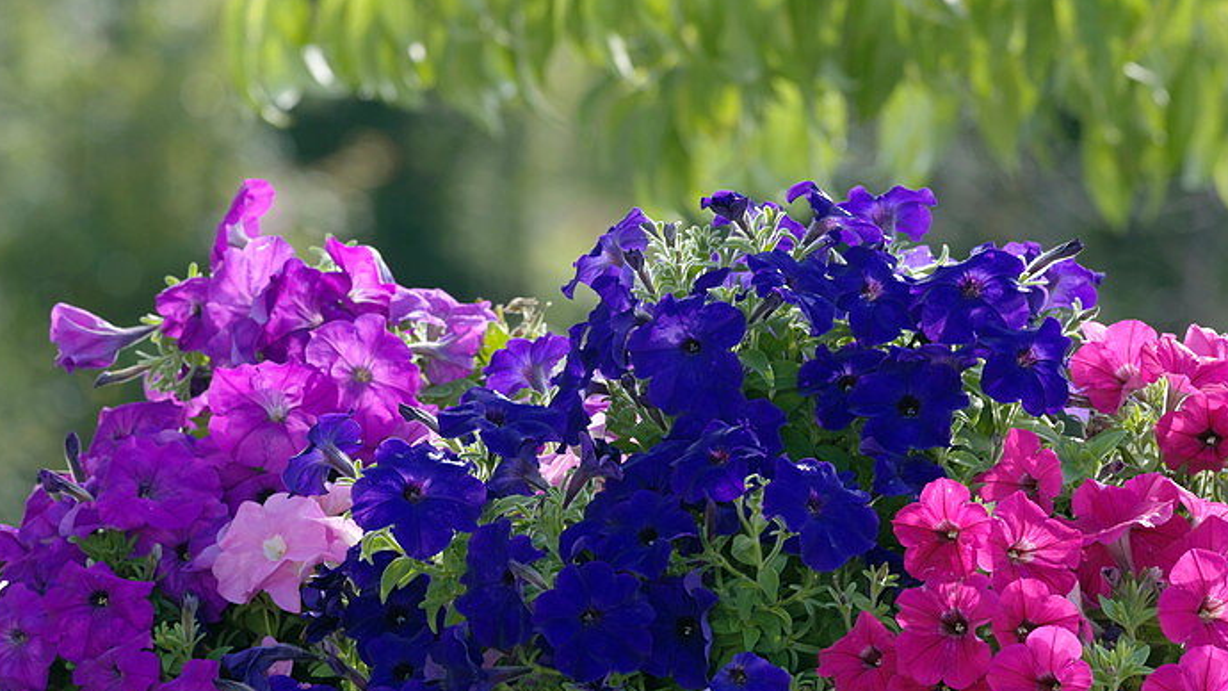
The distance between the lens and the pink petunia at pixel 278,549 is 1.85 m.
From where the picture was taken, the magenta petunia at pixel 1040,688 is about 1.66 m away.
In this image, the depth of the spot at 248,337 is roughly 1.98 m.
